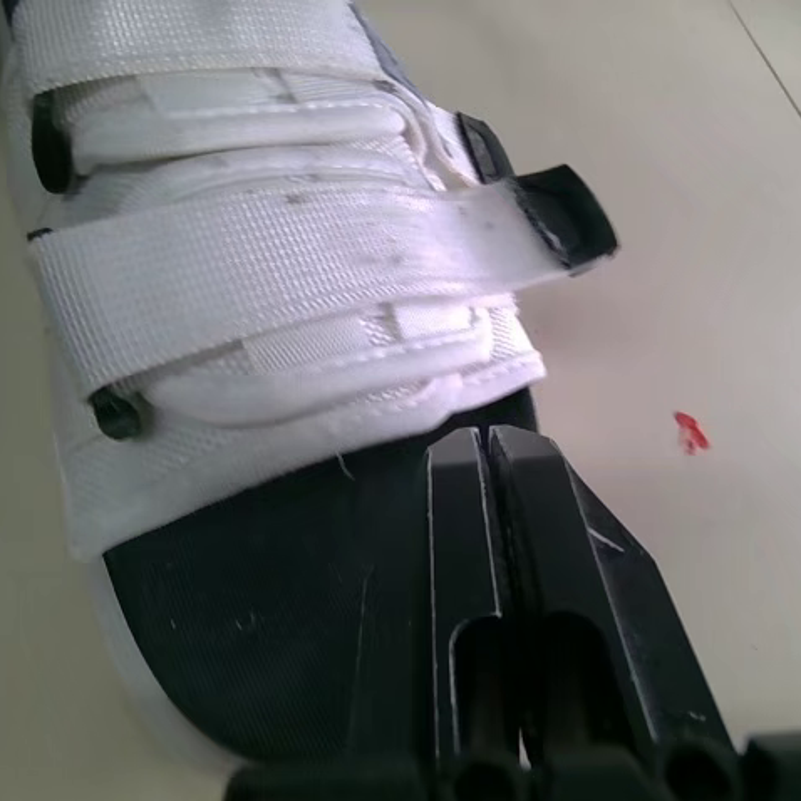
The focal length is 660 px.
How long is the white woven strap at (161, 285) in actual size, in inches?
3.5 inches, roughly.
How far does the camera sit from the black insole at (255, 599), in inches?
The camera is 4.0 inches from the black insole at (255, 599).
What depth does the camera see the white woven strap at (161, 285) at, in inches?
Its depth is about 3.9 inches.
